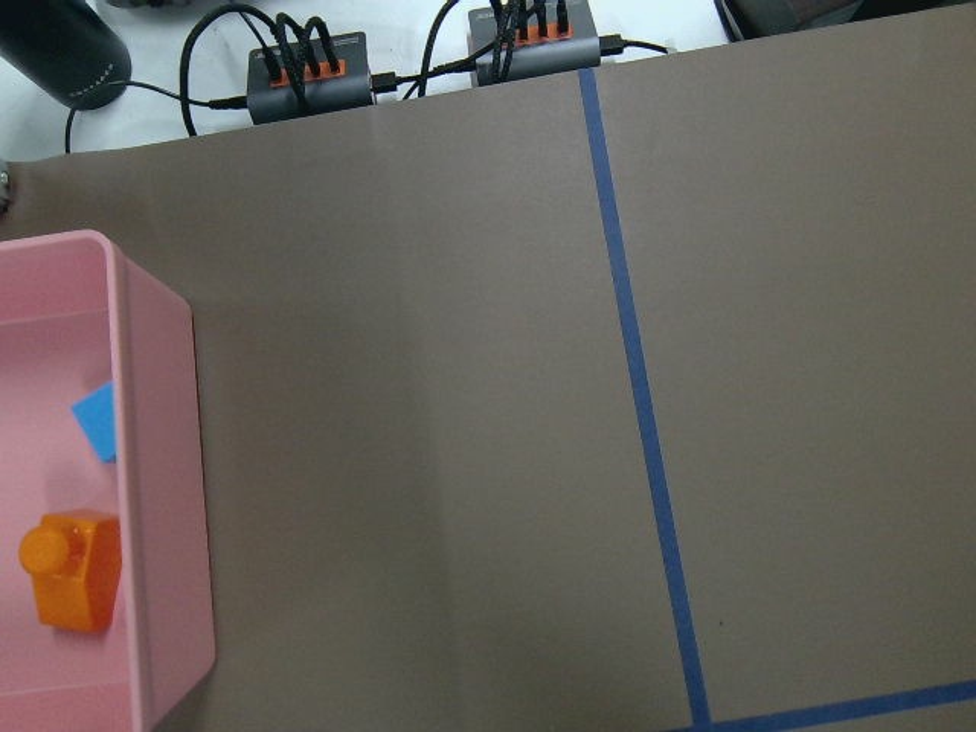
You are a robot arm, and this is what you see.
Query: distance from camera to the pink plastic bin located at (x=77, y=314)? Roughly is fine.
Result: 44 centimeters
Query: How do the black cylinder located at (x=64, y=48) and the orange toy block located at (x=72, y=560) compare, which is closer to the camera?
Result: The orange toy block
